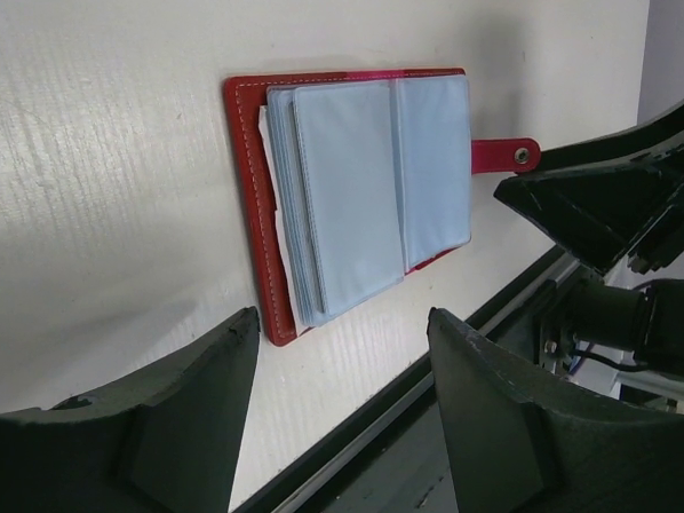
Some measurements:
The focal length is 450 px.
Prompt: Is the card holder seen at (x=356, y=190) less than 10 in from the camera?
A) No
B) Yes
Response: B

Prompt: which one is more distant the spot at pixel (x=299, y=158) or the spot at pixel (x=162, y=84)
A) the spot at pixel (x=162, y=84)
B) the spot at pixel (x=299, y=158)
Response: B

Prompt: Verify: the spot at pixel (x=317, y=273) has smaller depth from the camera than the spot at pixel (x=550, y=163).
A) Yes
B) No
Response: A

